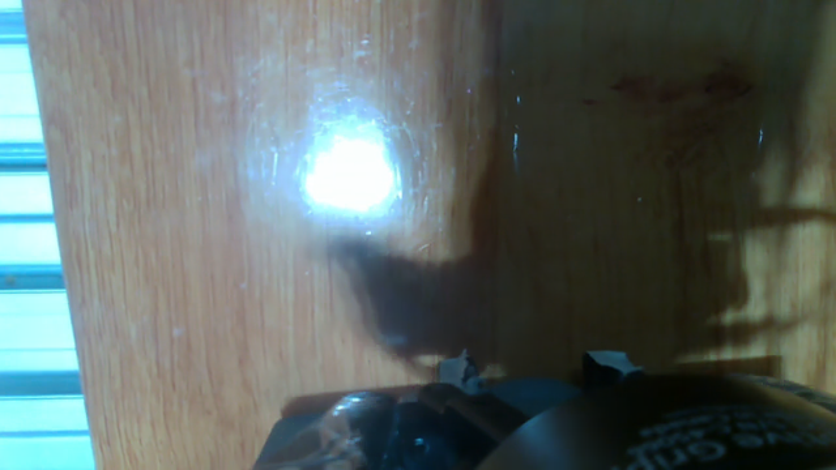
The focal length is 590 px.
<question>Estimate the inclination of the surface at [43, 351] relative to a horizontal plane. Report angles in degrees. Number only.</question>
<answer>1</answer>
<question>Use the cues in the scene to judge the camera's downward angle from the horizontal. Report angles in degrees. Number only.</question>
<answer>77</answer>
